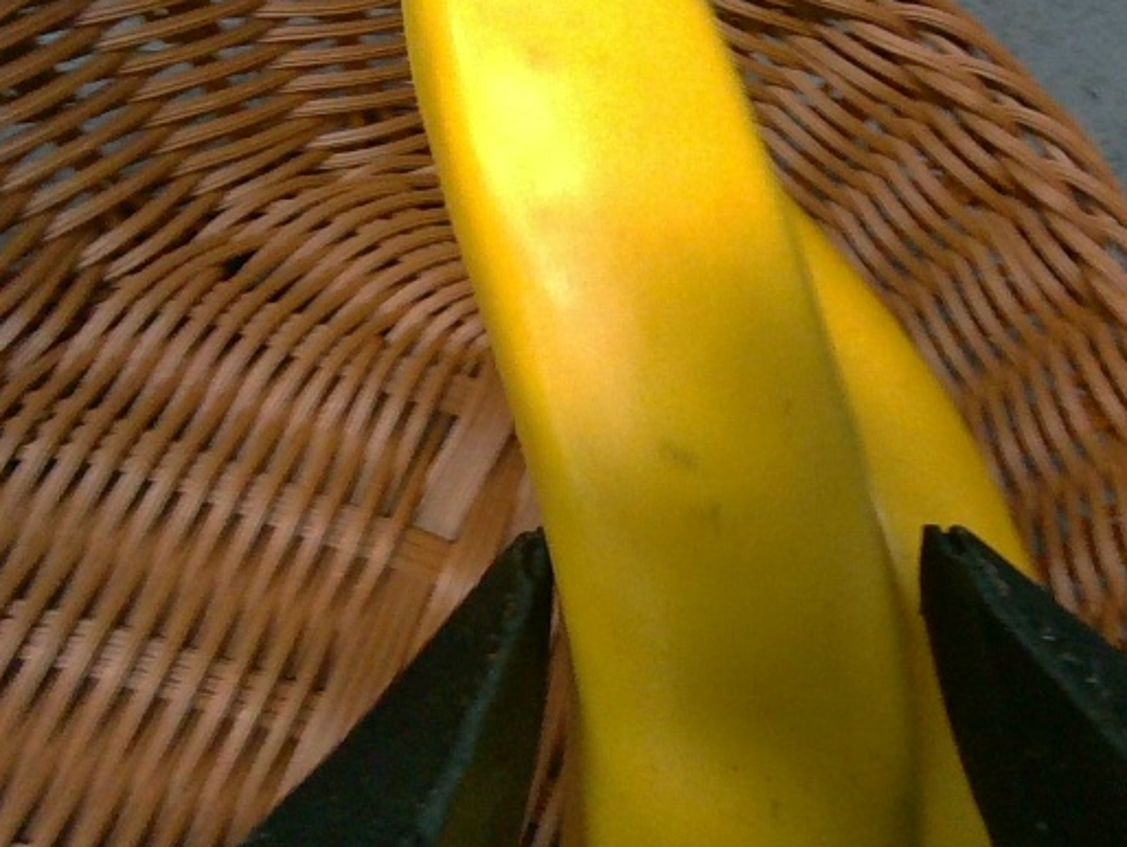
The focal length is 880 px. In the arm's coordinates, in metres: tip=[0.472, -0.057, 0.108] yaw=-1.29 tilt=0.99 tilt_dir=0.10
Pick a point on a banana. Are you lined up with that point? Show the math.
Banana: at (656, 365)
Spot straight below the gripper: (705, 548)
Offset right in the image ≈ -0.013 m
Offset up in the image ≈ 0.012 m
Image right, in the arm's axes = (cos(yaw), sin(yaw)) = (cos(-1.29), sin(-1.29)) = (0.277, -0.961)
Image up, in the arm's axes = (-sin(yaw), cos(yaw)) = (0.961, 0.277)
Move = offset right × image right + offset up × image up = -0.013 × (0.277, -0.961) + 0.012 × (0.961, 0.277) = (0.008, 0.016) m
Goal = tip + move = (0.472, -0.057) + (0.008, 0.016) = (0.480, -0.041) m
Distance to move = √(0.008² + 0.016²) = 0.018 m
Lined up (within 0.02 m)? 0.018 < 0.02, so yes
